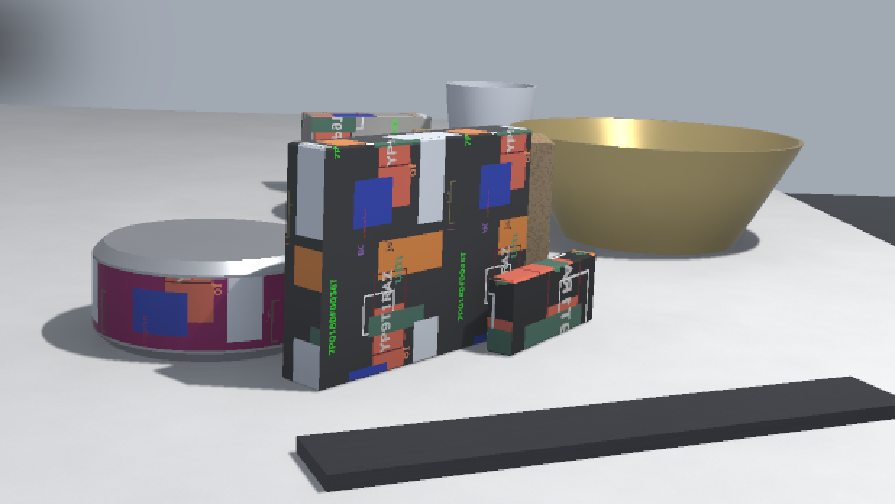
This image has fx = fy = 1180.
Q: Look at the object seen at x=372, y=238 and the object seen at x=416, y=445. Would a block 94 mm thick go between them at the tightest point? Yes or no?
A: no
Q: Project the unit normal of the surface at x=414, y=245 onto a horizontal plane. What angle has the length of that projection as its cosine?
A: about 0°
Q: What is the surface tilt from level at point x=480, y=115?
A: about 83°
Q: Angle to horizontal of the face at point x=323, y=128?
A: about 90°
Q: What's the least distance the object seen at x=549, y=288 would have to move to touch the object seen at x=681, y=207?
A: about 111 mm
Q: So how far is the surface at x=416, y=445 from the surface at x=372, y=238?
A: about 84 mm
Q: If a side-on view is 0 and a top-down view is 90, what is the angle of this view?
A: about 12°
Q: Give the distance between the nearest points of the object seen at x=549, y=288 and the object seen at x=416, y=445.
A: about 63 mm
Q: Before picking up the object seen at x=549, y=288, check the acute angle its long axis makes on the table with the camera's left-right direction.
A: about 57°
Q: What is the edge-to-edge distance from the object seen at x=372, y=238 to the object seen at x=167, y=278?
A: about 18 mm
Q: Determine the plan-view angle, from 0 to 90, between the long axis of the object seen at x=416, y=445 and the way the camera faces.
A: about 66°
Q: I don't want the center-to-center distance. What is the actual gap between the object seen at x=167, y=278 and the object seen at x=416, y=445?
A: about 81 mm
